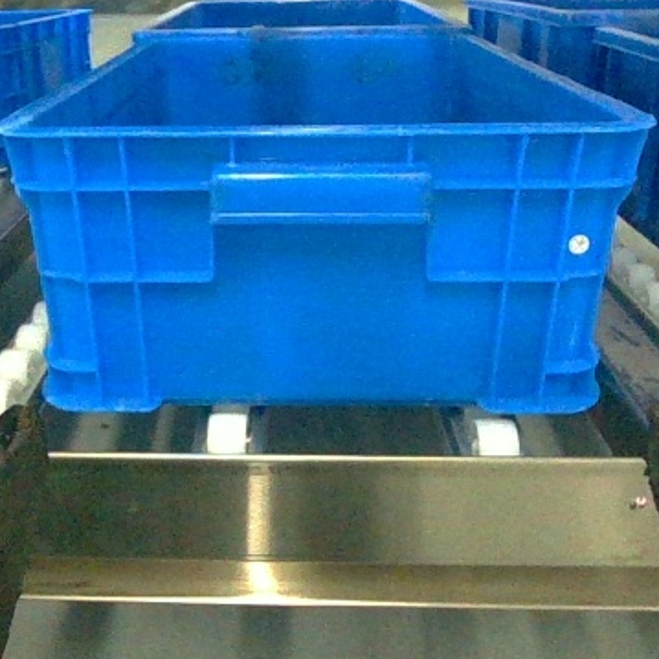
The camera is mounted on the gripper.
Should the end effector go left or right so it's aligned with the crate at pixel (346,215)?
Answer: right
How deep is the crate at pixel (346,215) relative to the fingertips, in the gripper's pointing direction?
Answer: around 23.2 cm
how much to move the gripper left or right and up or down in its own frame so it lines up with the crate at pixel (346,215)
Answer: right: 2.4 cm and down: 8.5 cm
